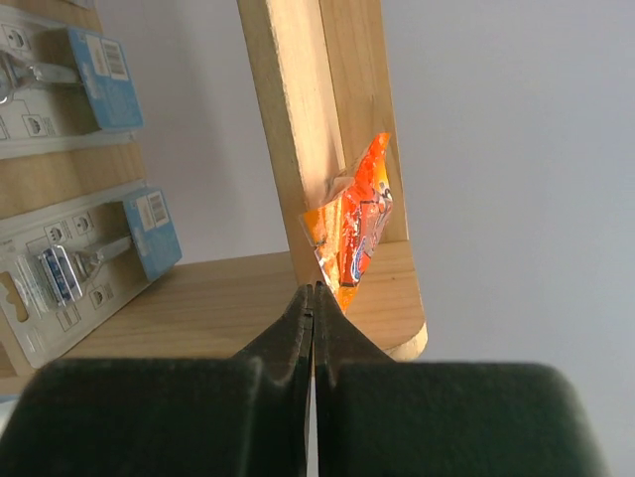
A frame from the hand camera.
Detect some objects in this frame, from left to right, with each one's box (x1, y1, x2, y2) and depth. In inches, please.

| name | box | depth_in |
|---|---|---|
| wooden shelf | [0, 242, 427, 394] | 12.3 |
| clear plastic blister package | [0, 181, 181, 368] | 11.3 |
| clear plastic blister package | [0, 5, 143, 159] | 12.0 |
| blue box | [43, 27, 144, 133] | 13.8 |
| blue box | [122, 187, 183, 281] | 15.0 |
| orange snack bag | [303, 133, 393, 311] | 7.7 |

